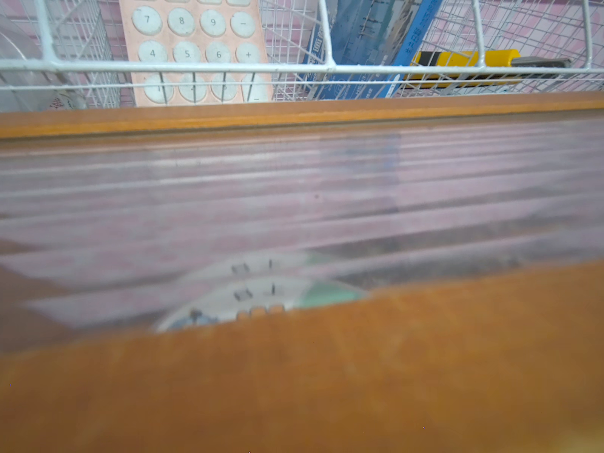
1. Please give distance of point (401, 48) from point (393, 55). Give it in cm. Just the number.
0.6
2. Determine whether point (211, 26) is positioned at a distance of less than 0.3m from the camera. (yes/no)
Yes.
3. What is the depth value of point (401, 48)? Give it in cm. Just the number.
16.7
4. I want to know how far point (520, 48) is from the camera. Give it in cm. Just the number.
37.4
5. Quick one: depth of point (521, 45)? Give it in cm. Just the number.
37.6
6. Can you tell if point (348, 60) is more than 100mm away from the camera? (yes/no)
Yes.
